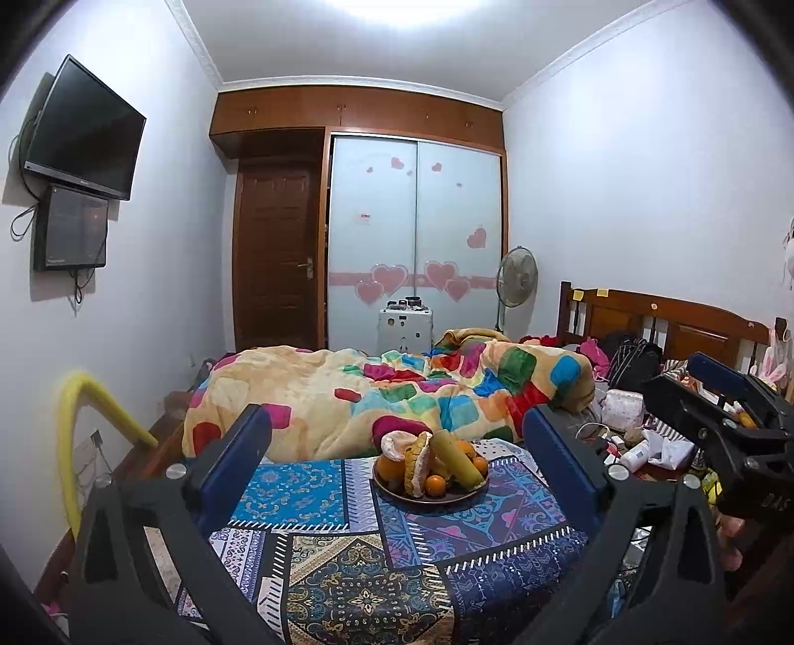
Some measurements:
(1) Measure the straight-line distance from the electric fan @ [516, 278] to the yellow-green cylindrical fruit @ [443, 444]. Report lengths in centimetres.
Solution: Straight line: 177.1 centimetres.
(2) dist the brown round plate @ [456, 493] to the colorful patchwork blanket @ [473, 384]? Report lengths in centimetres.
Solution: I get 68.4 centimetres.
